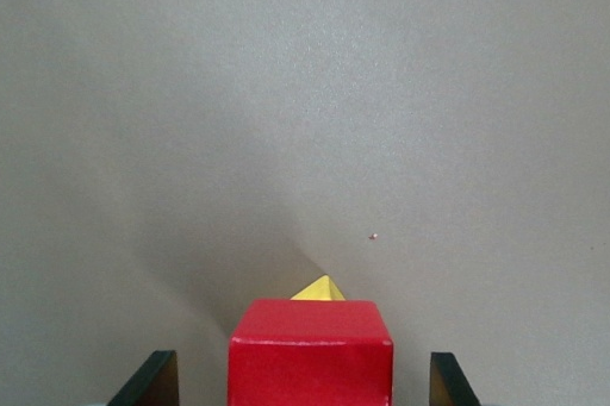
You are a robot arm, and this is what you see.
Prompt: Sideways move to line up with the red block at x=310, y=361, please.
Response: 0.3 centimetres to the right

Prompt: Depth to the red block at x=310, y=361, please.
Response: 13.7 centimetres

